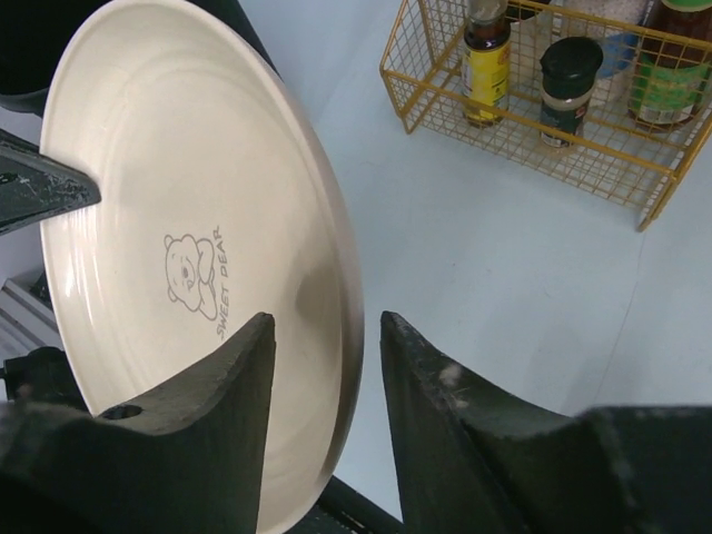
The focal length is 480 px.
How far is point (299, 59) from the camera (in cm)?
63.5
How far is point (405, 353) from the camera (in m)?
0.107
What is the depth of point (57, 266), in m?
0.237
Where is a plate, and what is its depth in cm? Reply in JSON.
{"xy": [211, 241], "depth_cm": 18.5}
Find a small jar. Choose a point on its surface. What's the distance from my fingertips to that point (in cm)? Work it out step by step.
Where the fingertips would meet: at (327, 324), depth ≈ 14.9 cm
Small jar: at (572, 60), depth ≈ 34.7 cm
Forward = object depth − fingertip depth = 34.7 − 14.9 = 19.8 cm
Right of the fingertips ≈ 17.9 cm
Down from the fingertips ≈ -17.0 cm
Total distance = √(forward² + right² + down²) = √(19.8² + 17.9² + (-17.0)²) = 31.6 cm
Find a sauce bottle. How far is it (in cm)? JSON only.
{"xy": [673, 66], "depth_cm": 33.9}
